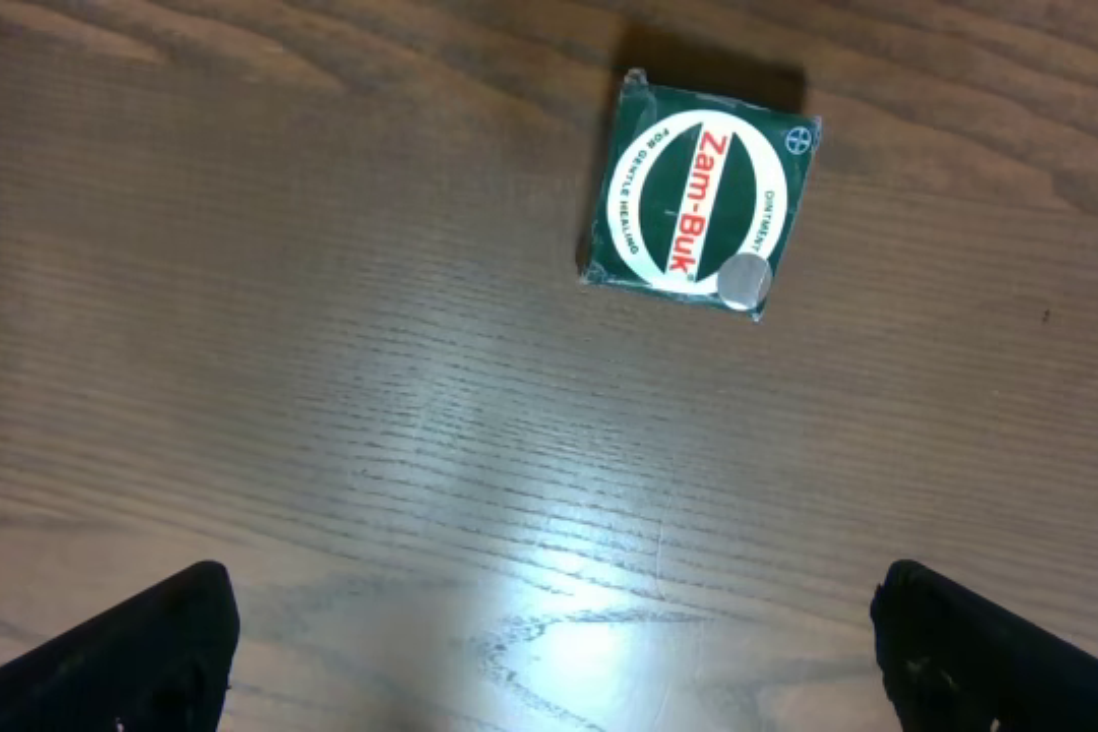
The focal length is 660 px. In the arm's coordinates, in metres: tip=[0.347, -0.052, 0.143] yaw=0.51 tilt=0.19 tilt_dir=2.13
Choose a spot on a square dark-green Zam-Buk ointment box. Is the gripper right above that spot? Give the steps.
Square dark-green Zam-Buk ointment box: pixel (708, 165)
Spot straight below the gripper: (552, 351)
Error right in the image ~ 0.046 m
Error up in the image ~ 0.066 m
Image right, in the arm's axes = (cos(yaw), sin(yaw)) = (cos(0.51), sin(0.51)) = (0.873, 0.488)
Image up, in the arm's axes = (-sin(yaw), cos(yaw)) = (-0.488, 0.873)
Move = error right * image right + error up * image up = 0.046 * (0.873, 0.488) + 0.066 * (-0.488, 0.873) = (0.008, 0.080) m
Target = tip + move = (0.347, -0.052) + (0.008, 0.080) = (0.355, 0.028) m
Length of the move = sqrt(0.008**2 + 0.080**2) = 0.080 m
Lined up (within 0.02 m)? 0.080 >= 0.02, so no
